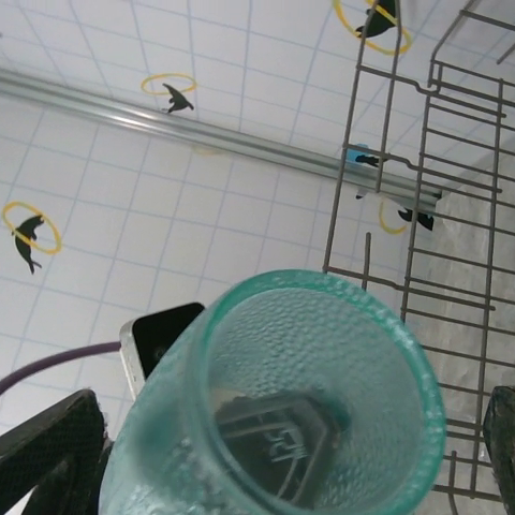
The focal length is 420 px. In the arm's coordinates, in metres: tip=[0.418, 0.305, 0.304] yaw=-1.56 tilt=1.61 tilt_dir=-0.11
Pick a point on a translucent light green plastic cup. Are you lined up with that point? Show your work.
Translucent light green plastic cup: pixel (303, 332)
Going straight down, the gripper lands at: (308, 415)
Error right in the image ~ 0.015 m
Error up in the image ~ 0.009 m
Image right, in the arm's axes = (cos(yaw), sin(yaw)) = (cos(-1.56), sin(-1.56)) = (0.011, -1.000)
Image up, in the arm's axes = (-sin(yaw), cos(yaw)) = (1.000, 0.011)
Move = error right * image right + error up * image up = 0.015 * (0.011, -1.000) + 0.009 * (1.000, 0.011) = (0.009, -0.015) m
Target = tip + move = (0.418, 0.305) + (0.009, -0.015) = (0.427, 0.290) m
Length of the move = sqrt(0.009**2 + (-0.015)**2) = 0.017 m
Lined up (within 0.02 m)? 0.017 < 0.02, so yes
